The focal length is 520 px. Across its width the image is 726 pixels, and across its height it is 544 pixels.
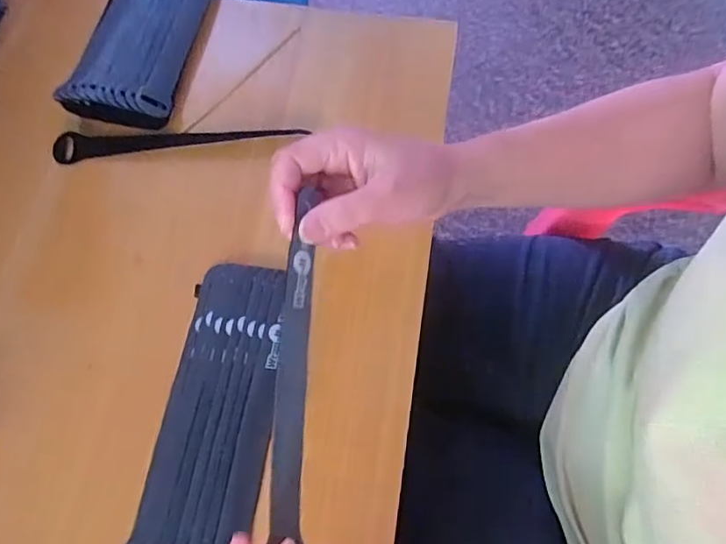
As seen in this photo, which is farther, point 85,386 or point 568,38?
point 568,38

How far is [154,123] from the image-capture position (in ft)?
1.37

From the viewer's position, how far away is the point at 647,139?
1.061ft

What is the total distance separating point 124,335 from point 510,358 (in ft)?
1.10

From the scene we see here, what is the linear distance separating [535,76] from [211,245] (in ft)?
3.24

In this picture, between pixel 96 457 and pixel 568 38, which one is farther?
pixel 568 38

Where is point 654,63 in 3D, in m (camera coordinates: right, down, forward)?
(0.704, -0.505, 1.281)

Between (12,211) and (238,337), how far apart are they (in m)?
0.23

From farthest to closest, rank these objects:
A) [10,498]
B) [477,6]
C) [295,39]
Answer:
[477,6]
[295,39]
[10,498]

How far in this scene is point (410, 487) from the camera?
418 mm

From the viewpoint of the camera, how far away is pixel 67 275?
1.389 feet

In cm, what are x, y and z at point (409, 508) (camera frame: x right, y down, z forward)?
(3.5, 18.4, 40.7)

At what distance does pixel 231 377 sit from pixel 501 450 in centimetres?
23.3

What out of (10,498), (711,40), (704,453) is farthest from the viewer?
(711,40)

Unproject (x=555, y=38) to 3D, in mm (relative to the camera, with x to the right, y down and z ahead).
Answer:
(460, -562, 1265)

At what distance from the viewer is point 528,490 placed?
0.41 m

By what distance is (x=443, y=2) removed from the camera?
1234mm

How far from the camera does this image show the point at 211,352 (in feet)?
1.13

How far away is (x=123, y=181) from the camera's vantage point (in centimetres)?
41.1

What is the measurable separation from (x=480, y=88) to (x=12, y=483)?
1.05m

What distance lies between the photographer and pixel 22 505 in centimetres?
38.7

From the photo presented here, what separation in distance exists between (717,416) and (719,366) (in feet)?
0.07

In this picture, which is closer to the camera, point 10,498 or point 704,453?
point 704,453
